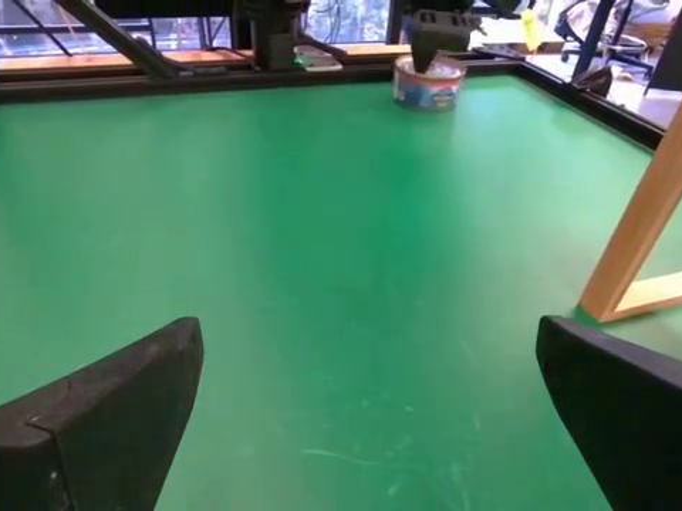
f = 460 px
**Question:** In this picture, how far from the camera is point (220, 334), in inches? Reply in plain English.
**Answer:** The distance between the lens and point (220, 334) is 10.8 in.

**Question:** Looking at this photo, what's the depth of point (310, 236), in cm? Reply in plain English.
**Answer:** The distance from the camera to point (310, 236) is 36.1 cm.

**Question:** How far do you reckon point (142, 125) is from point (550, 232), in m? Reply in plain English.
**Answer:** The real-world distance between point (142, 125) and point (550, 232) is approximately 0.430 m.

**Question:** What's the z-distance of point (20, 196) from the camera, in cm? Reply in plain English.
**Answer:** The distance from the camera to point (20, 196) is 37.2 cm.

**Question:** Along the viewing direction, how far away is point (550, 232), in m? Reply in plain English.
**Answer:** Point (550, 232) is at a depth of 0.390 m.

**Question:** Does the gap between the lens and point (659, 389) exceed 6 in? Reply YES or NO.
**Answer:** NO.

